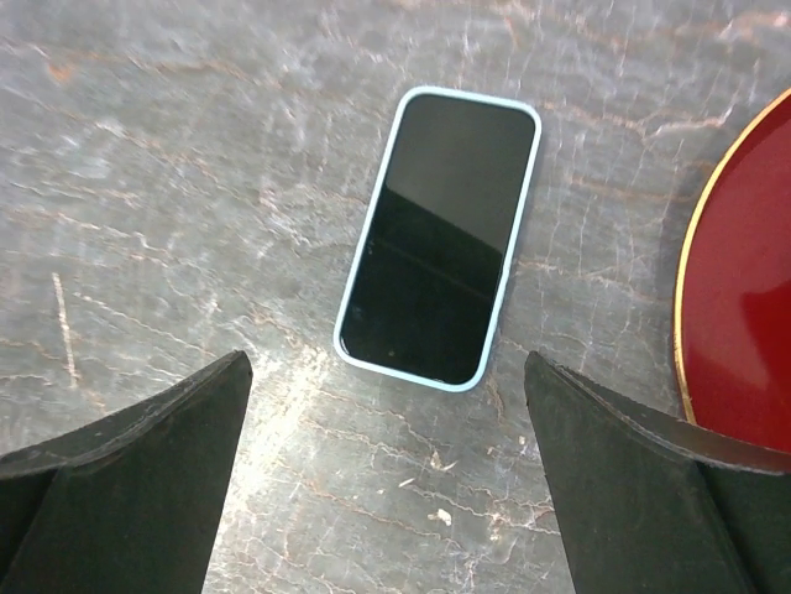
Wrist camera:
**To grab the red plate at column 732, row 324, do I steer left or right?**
I'm going with right.

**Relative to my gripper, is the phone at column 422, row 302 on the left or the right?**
Easy: right.

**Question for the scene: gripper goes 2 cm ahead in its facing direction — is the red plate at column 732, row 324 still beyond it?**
yes

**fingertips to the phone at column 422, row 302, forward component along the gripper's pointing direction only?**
Approx. 7.1 cm.

